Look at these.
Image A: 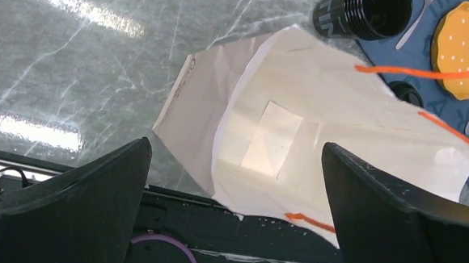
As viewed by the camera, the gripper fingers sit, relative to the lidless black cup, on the left.
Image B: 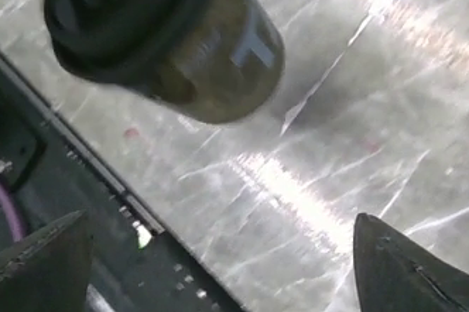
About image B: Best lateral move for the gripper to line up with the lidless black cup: left.
